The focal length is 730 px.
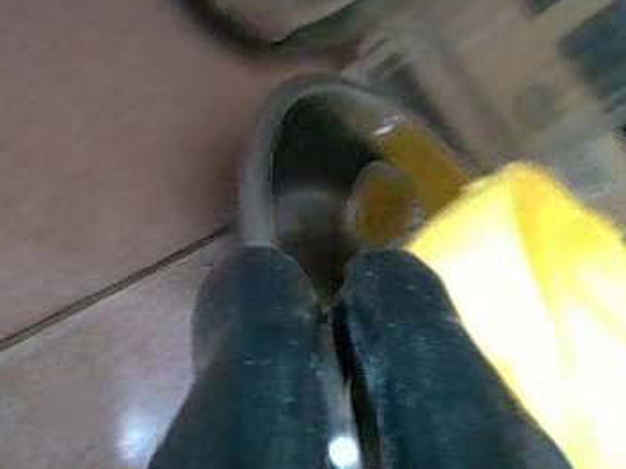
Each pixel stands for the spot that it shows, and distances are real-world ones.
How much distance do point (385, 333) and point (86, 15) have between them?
0.136 meters

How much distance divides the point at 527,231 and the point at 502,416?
0.396 ft

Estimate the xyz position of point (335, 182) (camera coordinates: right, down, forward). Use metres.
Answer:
(0.007, -0.017, 0.239)

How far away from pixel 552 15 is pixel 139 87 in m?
0.194

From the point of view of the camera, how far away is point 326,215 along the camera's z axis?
23.5 centimetres

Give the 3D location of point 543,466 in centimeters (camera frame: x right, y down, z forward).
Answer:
(1.9, 2.0, 6.1)

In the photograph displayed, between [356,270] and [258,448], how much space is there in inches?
1.48

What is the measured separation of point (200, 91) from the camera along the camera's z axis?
195 millimetres

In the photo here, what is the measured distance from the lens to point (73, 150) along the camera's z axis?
0.151 m

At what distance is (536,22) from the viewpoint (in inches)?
11.89

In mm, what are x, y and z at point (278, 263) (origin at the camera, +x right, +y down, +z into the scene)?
(-5, 4, 89)

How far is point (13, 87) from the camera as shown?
0.147 metres

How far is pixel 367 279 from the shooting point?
3.47 inches

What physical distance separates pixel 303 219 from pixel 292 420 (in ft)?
0.563

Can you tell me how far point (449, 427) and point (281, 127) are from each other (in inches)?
5.79

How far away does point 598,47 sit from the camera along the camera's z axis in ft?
0.971

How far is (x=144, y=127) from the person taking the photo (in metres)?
0.172

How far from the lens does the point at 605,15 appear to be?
0.957 ft
